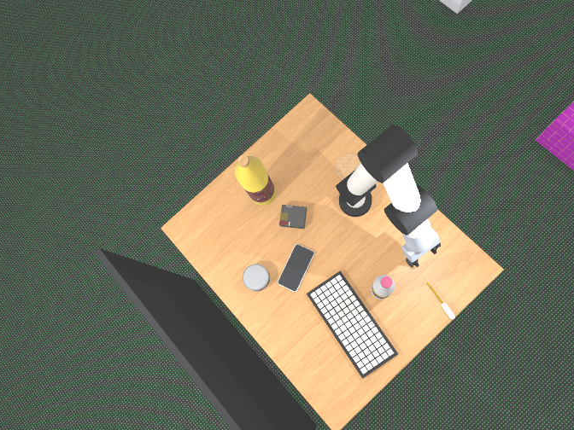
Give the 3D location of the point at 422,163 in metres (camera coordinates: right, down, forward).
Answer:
(0.677, -0.257, 2.284)

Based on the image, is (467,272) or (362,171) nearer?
(362,171)

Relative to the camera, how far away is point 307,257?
147.4cm

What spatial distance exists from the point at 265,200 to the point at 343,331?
19.00 inches

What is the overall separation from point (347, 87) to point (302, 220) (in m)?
1.213

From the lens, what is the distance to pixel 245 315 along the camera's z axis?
1.463 m

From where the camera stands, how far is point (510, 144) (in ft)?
7.378

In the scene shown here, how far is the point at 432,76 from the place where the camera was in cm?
239.2

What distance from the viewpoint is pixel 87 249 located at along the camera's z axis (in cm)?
240.9

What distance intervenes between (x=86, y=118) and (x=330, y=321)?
1.968 meters

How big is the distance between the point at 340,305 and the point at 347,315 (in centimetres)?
3.7

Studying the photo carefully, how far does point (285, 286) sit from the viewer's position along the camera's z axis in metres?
1.461

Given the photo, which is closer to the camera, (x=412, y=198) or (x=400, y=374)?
(x=412, y=198)

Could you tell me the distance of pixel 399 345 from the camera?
1.380 metres

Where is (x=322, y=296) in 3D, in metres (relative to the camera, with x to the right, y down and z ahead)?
(0.111, 0.256, 1.429)

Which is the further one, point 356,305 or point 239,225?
point 239,225

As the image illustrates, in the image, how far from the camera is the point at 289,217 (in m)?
1.496
